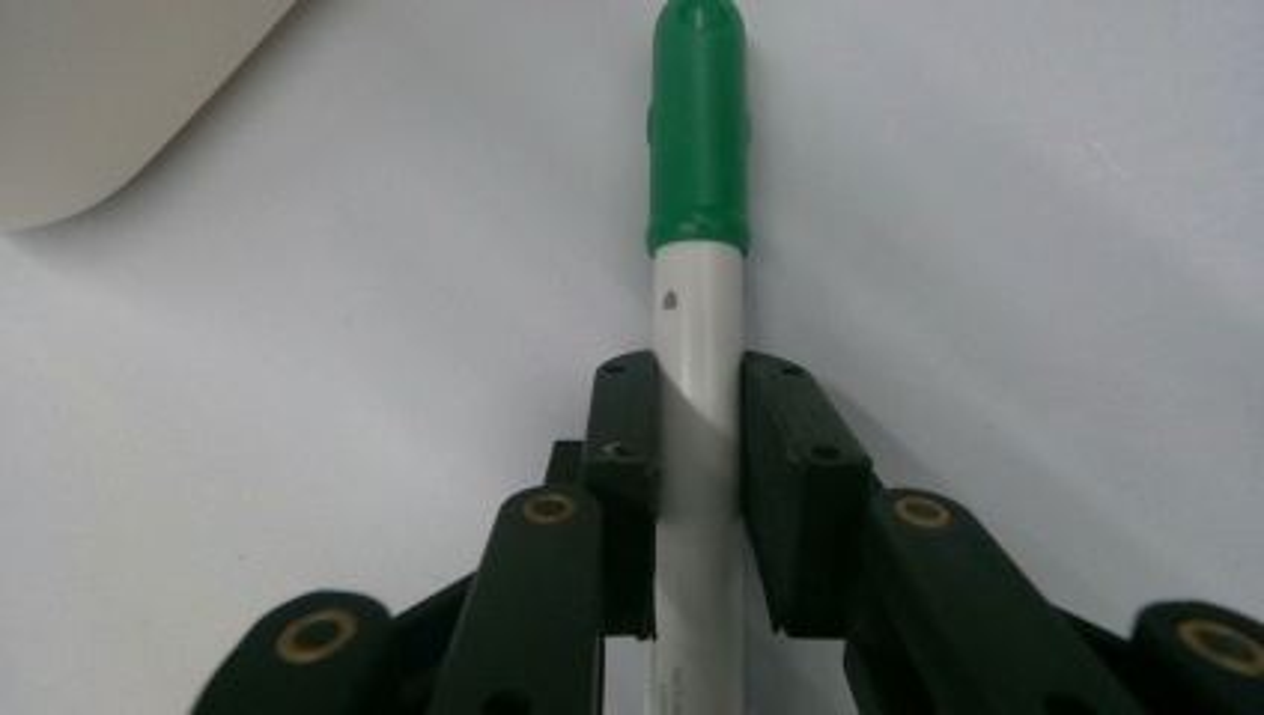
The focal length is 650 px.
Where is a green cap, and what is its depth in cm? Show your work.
Location: (693, 126)
Opposite edges: (648, 128), (746, 128)
Apparent size = 746 - 648 = 98 px
True size ≈ 1.4 cm
Distance from the camera = focal length × true size / apparent size = 650 × 1.4 / 98 = 9.3 cm
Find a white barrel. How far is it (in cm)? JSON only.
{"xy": [696, 433], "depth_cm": 8.7}
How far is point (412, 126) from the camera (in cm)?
12.3
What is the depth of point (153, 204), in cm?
12.4
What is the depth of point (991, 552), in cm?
6.1
